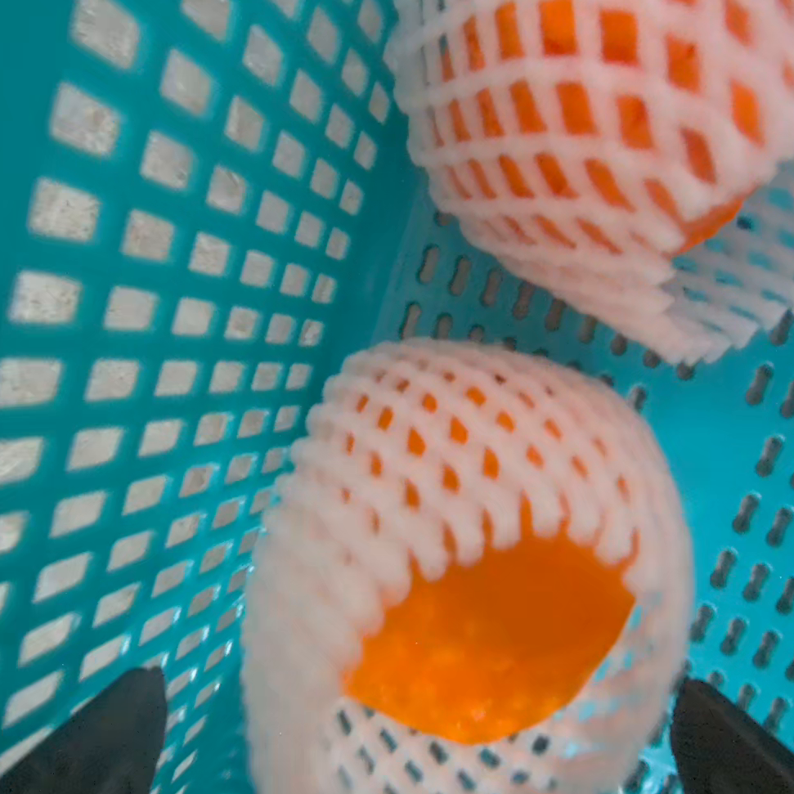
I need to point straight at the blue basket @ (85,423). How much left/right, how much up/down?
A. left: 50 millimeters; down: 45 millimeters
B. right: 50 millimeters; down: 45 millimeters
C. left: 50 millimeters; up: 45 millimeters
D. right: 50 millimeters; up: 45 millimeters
C

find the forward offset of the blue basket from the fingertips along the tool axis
7 millimeters

